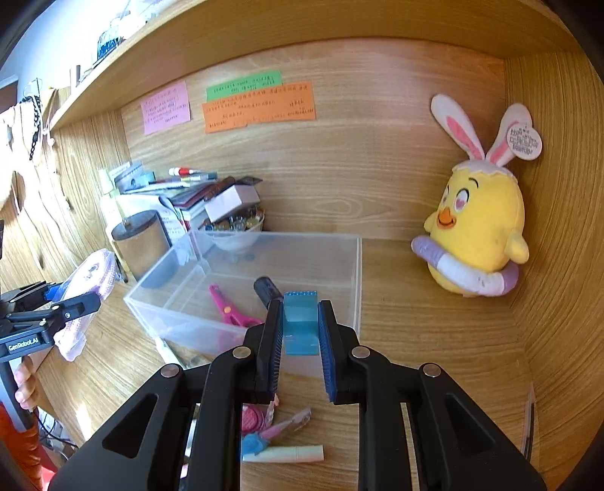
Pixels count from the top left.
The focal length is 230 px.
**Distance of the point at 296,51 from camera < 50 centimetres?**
Yes.

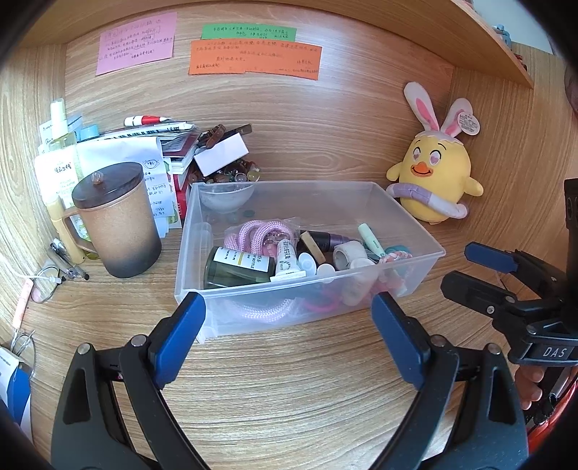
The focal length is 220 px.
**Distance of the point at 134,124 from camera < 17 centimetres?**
No.

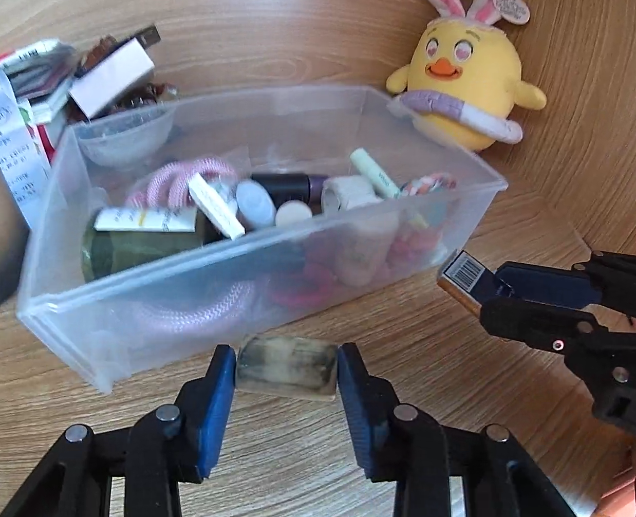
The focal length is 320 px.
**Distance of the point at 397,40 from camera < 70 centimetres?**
Yes.

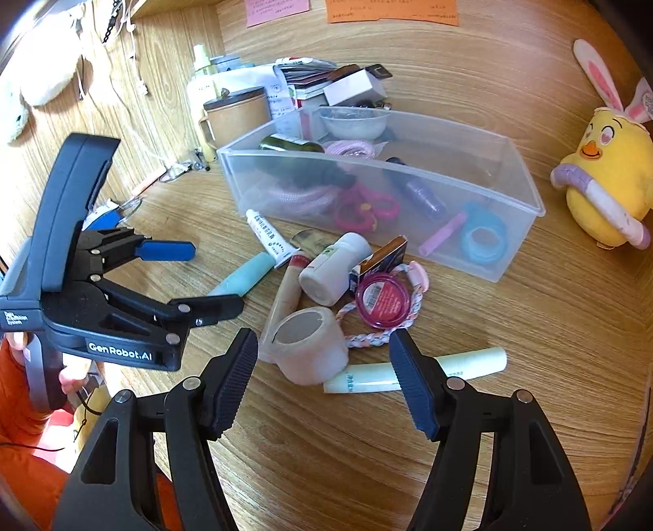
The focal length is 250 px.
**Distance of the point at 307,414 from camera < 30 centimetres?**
Yes.

